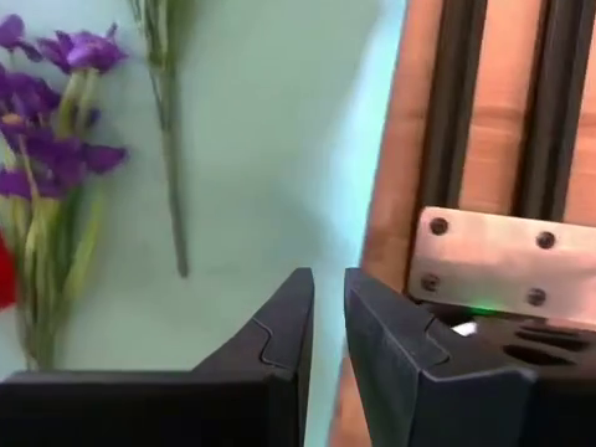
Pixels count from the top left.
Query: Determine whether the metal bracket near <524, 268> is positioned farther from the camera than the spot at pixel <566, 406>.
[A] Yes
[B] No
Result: [A]
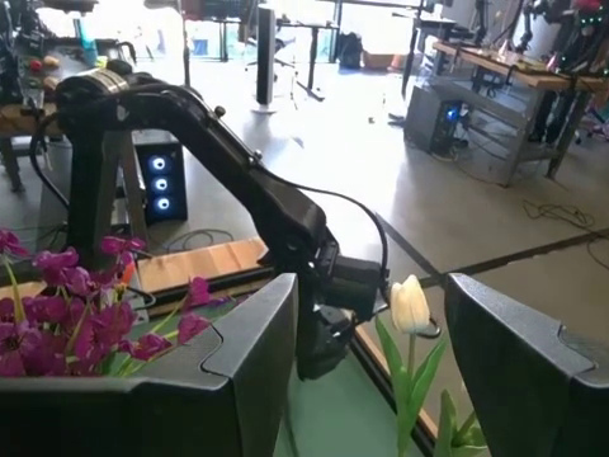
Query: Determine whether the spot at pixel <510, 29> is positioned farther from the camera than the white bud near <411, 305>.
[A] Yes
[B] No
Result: [A]
